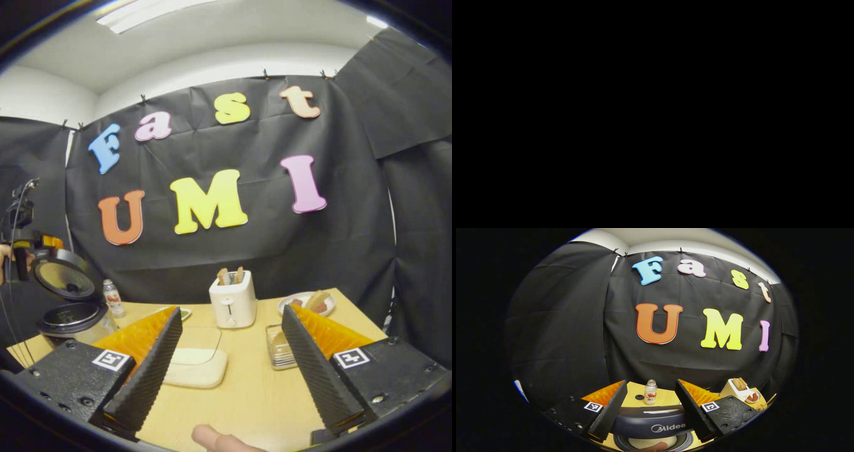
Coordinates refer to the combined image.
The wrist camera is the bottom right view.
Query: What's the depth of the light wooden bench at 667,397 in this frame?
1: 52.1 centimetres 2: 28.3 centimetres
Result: 1
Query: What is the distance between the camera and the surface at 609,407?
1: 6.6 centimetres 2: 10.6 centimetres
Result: 1
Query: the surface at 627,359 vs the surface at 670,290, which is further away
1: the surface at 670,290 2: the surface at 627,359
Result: 2
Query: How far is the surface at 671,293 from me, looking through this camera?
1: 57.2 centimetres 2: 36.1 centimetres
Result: 1
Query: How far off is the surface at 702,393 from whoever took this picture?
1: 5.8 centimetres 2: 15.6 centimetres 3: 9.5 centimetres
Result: 3
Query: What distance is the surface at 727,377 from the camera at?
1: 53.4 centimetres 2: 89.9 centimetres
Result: 1
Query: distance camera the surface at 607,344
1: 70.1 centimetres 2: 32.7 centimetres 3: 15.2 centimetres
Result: 1
